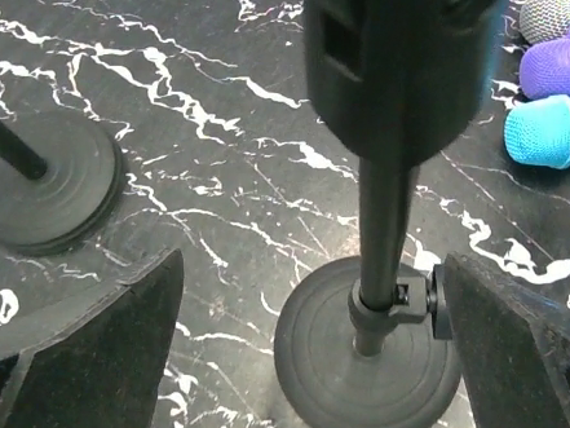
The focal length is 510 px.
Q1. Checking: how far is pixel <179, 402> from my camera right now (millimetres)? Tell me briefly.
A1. Pixel <179, 402> appears at a camera distance of 317 mm.

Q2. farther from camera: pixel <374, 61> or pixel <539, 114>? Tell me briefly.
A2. From the camera's viewpoint, the farther of pixel <374, 61> and pixel <539, 114> is pixel <539, 114>.

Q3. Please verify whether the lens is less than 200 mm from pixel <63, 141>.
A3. No.

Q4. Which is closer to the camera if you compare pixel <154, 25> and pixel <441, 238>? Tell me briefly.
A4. For pixel <154, 25> versus pixel <441, 238>, closer to the camera is pixel <441, 238>.

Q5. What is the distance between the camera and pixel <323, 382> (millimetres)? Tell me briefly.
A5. Along the camera's viewing axis, pixel <323, 382> is 311 mm out.

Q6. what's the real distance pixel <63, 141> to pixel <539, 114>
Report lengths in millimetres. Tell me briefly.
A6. Measured point to point, pixel <63, 141> and pixel <539, 114> are 332 mm apart.

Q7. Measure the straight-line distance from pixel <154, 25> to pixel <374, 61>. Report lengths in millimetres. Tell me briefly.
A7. In the real scene, pixel <154, 25> and pixel <374, 61> are separated by 407 mm, point to point.

